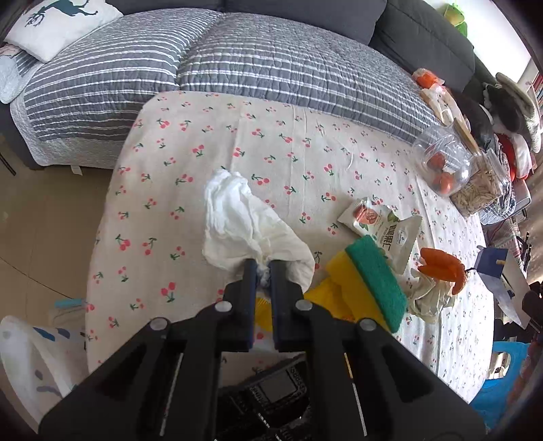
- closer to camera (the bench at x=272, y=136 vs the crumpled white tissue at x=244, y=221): crumpled white tissue
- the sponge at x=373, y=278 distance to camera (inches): 5.6
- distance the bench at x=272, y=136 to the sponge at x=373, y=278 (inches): 7.8
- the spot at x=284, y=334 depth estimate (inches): 2.6
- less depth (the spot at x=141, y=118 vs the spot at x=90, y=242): spot at x=141, y=118
